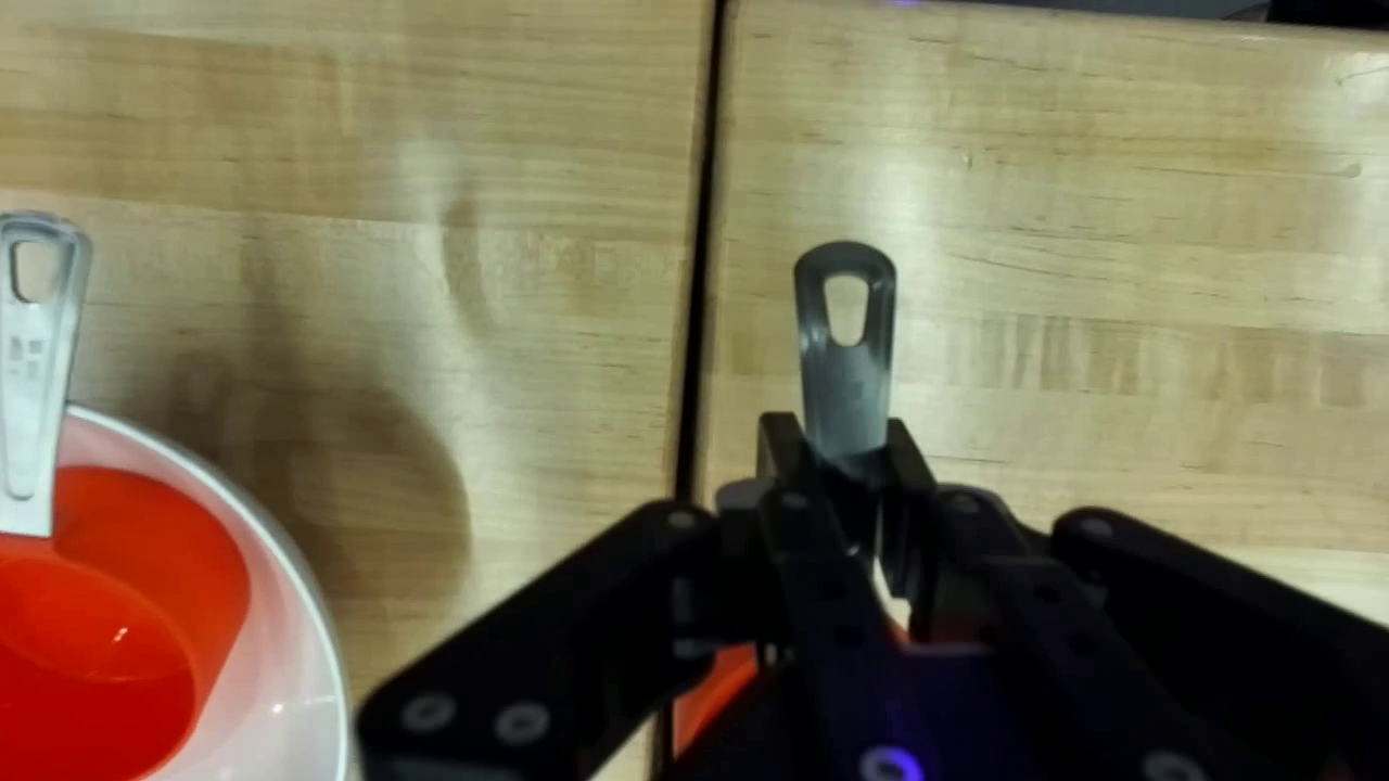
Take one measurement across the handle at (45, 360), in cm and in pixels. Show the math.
Actual size ~ 8.0 cm
Endpoints: (45, 215), (45, 536)
Size in pixels = 536 - 215 = 321 px
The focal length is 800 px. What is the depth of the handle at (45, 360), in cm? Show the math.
Depth = focal length * actual size / size in pixels = 800 * 8.0 / 321 = 19.9 cm
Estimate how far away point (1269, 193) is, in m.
0.271
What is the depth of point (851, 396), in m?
0.151
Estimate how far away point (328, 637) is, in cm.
20.4
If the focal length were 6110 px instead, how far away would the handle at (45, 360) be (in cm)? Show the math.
Depth = focal length * actual size / size in pixels = 6110 * 8.0 / 321 = 152.3 cm
